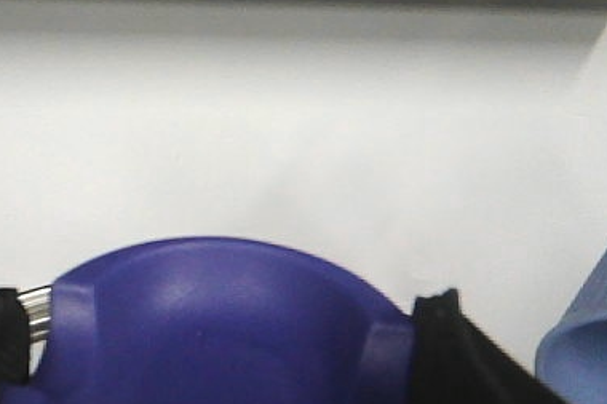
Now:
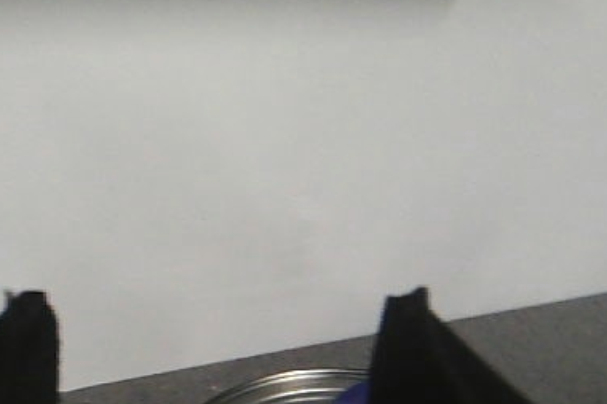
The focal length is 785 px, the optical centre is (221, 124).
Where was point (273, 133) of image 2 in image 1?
[399, 190]
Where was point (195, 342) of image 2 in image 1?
hidden
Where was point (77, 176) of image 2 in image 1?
[210, 223]
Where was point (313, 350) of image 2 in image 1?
out of view
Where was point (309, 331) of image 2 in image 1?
hidden
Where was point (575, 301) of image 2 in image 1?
out of view
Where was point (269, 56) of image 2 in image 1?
[399, 115]
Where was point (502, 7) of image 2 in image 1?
out of view
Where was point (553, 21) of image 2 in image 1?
out of view
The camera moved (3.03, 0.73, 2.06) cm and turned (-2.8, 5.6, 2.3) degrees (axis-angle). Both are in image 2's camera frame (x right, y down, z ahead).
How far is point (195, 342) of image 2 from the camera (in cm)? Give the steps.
Match in image 1: hidden, so can't triangulate
Estimated depth ~ 50.8 cm
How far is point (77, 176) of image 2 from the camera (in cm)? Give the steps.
Match in image 1: (210, 223)
Lens distortion: small
Without the rotation = (210, 223) rotated by (2.8, -5.6, -2.3) degrees = (136, 187)
Parallax in x = 136 - 77 = 59 px
Pixels from centre = 136 - 221 = -85 px
Depth = (focal length * move right - pixels from centre * move ahead) / parallax = (785 * 3.03 - (-85) * 2.06) / 59 = (2378.55 - (-175.1)) / 59 = 2553.65 / 59 = 43.3 cm
